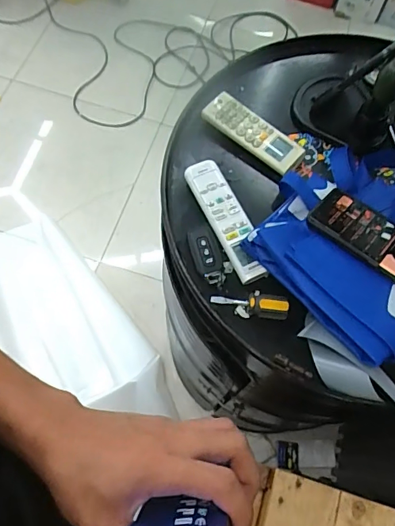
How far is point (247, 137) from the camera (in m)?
0.614
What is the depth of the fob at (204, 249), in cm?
56.3
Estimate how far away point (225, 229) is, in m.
0.567
